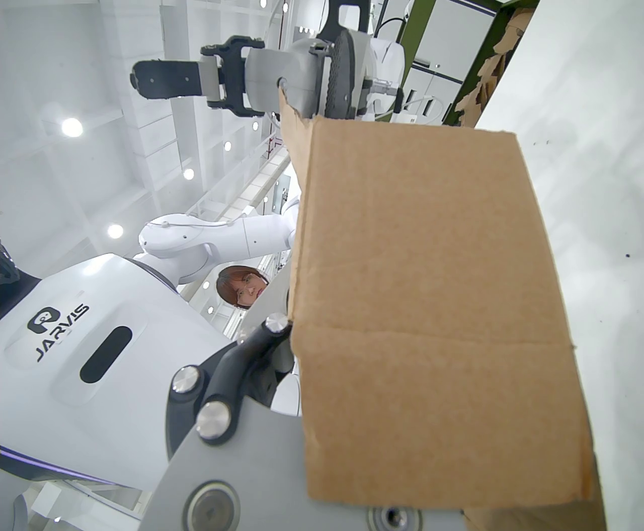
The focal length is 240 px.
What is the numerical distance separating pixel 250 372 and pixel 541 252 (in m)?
0.092

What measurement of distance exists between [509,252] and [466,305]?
23mm

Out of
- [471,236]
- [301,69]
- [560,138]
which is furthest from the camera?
[560,138]

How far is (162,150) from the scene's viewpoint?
4113 millimetres

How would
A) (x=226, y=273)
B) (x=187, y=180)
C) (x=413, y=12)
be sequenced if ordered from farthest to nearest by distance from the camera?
1. (x=187, y=180)
2. (x=226, y=273)
3. (x=413, y=12)

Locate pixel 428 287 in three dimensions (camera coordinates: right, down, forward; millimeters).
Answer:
(29, 9, 59)

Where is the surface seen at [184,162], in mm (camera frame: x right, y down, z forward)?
(-2465, -1736, 4515)

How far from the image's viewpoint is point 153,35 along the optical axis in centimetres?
331.5

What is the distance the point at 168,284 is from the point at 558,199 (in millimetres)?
554

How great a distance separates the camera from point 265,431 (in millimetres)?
54

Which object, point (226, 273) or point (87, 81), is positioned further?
point (87, 81)

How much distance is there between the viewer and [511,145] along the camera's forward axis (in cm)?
8.0

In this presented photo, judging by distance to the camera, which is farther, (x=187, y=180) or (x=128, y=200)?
(x=187, y=180)

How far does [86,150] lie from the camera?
10.636ft

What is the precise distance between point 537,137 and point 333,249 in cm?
38.7

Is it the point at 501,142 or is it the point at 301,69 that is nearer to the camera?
the point at 501,142

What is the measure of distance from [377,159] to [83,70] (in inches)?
192.10

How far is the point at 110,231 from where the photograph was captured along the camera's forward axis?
3.623 m

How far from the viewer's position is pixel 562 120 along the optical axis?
247mm

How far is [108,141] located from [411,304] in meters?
4.990

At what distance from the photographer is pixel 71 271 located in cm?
32.4

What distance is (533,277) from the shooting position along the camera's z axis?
61mm

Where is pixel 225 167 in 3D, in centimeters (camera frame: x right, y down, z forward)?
(-204.0, -198.0, 552.5)
